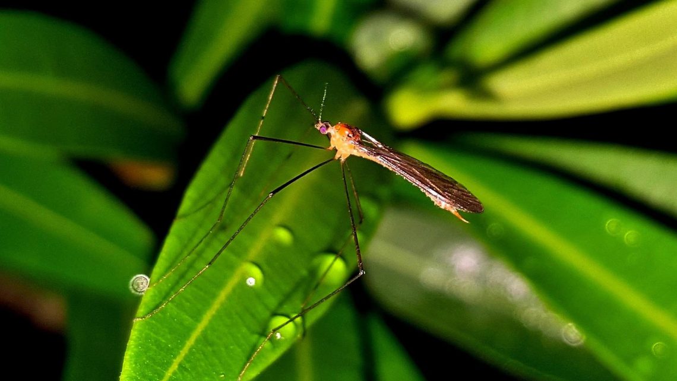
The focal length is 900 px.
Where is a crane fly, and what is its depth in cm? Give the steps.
Position in the image: (401, 167)
Edge pixels: (318, 122), (483, 210)
Size in pixels = sqrt((483 - 318)^2 + (210 - 122)^2) = 187 px
Real size: about 1.3 cm
Depth = focal length * real size / size in pixels = 900 * 1.3 / 187 = 6.3 cm
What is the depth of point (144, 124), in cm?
6.2
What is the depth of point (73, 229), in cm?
6.2
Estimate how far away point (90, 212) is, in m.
0.063
